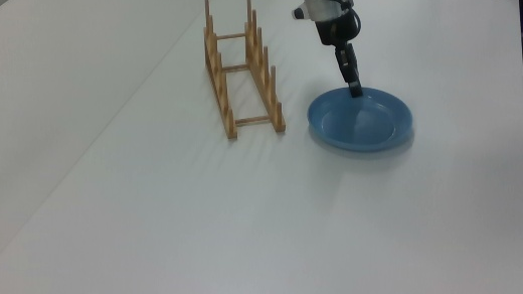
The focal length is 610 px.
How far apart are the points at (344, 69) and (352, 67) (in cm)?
1.6
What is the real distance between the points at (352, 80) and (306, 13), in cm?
16.2
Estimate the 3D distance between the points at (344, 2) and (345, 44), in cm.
8.2
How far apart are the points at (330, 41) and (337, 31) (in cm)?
2.5
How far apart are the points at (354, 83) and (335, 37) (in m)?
0.110
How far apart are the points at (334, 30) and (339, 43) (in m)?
0.028
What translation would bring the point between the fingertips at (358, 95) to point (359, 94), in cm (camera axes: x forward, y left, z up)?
-1.8, 0.3, 0.1
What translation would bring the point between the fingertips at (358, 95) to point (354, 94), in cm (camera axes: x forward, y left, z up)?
-1.7, 1.3, 0.1
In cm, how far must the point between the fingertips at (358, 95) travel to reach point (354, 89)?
2.8
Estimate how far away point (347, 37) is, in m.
1.197
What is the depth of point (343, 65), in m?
1.193
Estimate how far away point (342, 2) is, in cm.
116.8
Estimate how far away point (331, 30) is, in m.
1.194
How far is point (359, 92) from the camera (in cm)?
125.5
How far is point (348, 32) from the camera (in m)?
1.194
